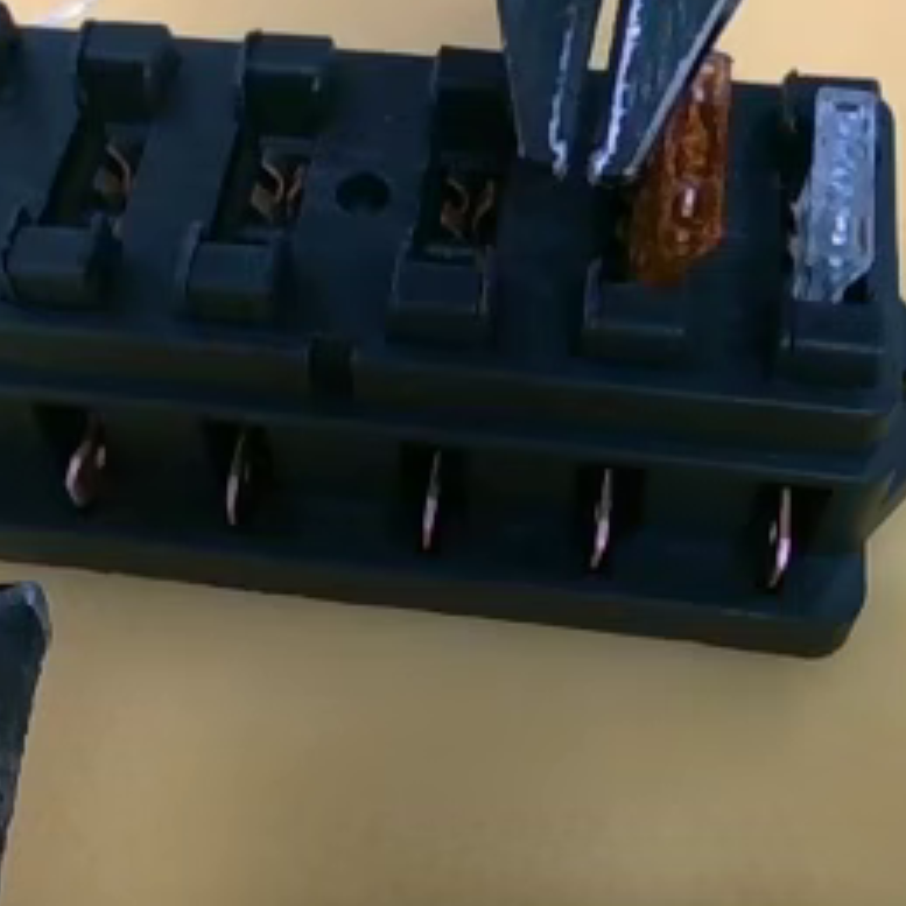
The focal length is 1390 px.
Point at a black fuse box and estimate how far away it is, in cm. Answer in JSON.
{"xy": [211, 313], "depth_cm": 11.3}
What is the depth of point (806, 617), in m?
0.119
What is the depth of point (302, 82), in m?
0.120
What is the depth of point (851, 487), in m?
0.111
